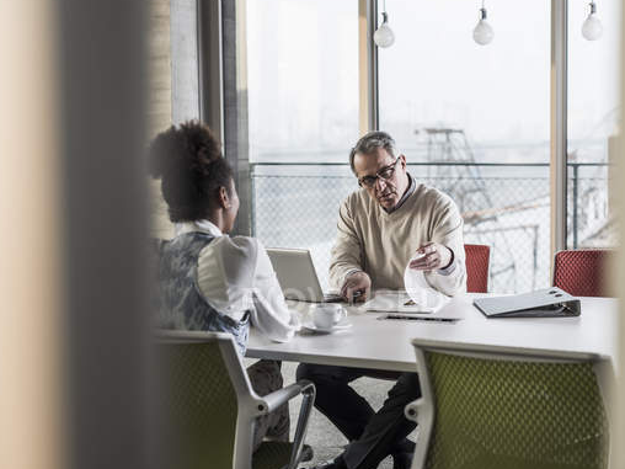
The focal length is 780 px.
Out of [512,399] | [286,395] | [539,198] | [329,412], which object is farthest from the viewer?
[539,198]

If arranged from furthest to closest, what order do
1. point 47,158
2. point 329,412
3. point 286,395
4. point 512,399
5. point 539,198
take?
point 539,198 > point 329,412 > point 286,395 > point 512,399 > point 47,158

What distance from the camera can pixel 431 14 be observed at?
4.77m

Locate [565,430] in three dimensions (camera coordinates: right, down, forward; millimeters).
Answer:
(518, 401, 1586)

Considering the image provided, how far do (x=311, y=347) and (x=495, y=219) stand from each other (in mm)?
2993

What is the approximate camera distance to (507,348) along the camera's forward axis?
1535 mm

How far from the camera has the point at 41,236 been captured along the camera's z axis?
0.87ft

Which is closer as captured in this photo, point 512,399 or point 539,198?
point 512,399

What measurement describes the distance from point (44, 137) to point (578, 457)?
1.56m

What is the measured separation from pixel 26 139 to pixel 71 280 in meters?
0.05

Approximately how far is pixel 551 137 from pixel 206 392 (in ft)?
10.9

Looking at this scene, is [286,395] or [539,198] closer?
[286,395]

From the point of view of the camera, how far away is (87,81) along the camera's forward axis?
9.5 inches

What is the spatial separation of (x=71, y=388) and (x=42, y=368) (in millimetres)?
19

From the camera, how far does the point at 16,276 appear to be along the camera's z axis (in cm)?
28

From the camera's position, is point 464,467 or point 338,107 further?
point 338,107

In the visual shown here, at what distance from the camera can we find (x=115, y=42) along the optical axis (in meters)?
0.25

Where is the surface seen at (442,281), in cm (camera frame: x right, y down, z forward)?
(47, 17, 281)

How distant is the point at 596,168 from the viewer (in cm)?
458

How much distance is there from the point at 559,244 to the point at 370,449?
261 cm

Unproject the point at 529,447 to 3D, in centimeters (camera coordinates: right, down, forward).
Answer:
(46, 45, 163)

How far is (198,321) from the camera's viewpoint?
2.06 metres

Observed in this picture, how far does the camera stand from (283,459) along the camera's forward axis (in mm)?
2097
